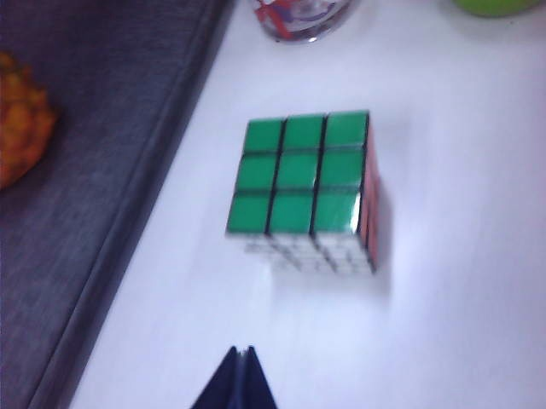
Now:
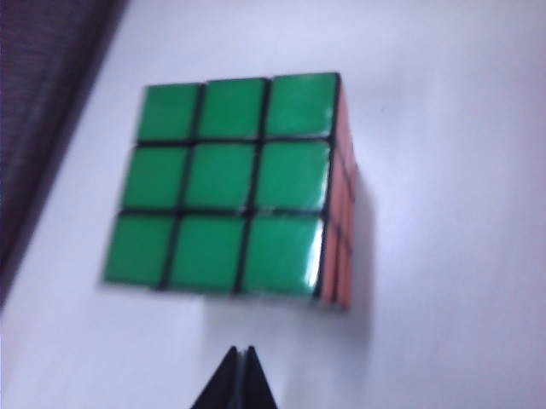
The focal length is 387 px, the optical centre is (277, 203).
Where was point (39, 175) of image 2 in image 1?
[152, 185]
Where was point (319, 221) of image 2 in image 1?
[358, 193]
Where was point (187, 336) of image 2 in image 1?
[261, 291]
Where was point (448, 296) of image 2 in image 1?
[443, 259]
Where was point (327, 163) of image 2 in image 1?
[362, 160]
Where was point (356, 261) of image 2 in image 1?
[380, 238]
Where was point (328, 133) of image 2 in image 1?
[362, 143]
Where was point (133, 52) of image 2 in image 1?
[218, 101]
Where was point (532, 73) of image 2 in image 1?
[502, 113]
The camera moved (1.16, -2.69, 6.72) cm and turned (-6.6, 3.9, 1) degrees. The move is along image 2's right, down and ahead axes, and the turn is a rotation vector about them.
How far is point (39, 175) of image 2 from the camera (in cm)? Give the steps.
Match in image 1: (152, 185)
Lens distortion: small
Corrected for the turn = (152, 185) rotated by (6.6, -3.9, -1) degrees = (120, 141)
Parallax in x = 120 - 39 = 81 px
Pixels from centre = 120 - 277 = -157 px
Depth = (focal length * move right - pixels from centre * move ahead) / parallax = (387 * 1.16 - (-157) * 6.72) / 81 = (448.92 - (-1055.04)) / 81 = 1503.96 / 81 = 18.6 cm
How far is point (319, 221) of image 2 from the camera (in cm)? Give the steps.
Match in image 1: (358, 193)
Lens distortion: small
Corrected for the turn = (358, 193) rotated by (6.6, -3.9, -1) degrees = (331, 147)
Parallax in y = 147 - 221 = -74 px
Pixels from centre = 147 - 203 = -56 px
Depth = (focal length * move down - pixels from centre * move ahead) / parallax = (387 * (-2.69) - (-56) * 6.72) / (-74) = (-1041.03 - (-376.32)) / (-74) = -664.71 / (-74) = 9.0 cm
